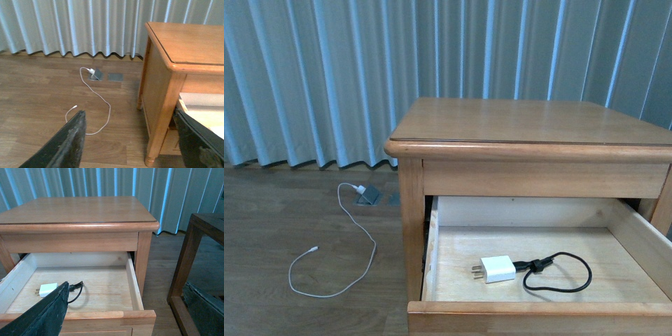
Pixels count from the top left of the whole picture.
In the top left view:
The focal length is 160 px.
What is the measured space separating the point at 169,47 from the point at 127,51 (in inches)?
45.79

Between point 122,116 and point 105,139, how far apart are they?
0.603ft

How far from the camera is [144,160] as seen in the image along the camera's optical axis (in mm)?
718

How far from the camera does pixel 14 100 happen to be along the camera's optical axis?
1.05 meters

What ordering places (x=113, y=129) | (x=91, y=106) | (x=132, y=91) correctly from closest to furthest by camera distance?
(x=113, y=129)
(x=91, y=106)
(x=132, y=91)

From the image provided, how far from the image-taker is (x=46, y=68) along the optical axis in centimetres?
140.6

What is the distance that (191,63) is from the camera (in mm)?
386

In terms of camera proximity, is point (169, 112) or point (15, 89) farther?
point (15, 89)

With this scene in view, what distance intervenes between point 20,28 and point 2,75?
1.447 ft

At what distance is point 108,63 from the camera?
4.982 ft

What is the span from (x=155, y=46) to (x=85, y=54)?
4.064 ft

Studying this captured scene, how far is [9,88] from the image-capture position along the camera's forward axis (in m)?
1.15

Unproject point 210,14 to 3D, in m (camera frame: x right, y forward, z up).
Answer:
(0.787, 1.284, 0.554)

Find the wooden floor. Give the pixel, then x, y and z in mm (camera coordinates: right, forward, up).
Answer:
[31, 98], at (-529, 1064, -98)

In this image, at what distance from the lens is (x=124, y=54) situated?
1.60 metres

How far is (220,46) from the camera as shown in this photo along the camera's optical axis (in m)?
0.49

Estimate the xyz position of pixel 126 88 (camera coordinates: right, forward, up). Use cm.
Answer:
(10.5, 118.6, -3.4)

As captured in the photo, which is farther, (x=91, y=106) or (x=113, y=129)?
(x=91, y=106)
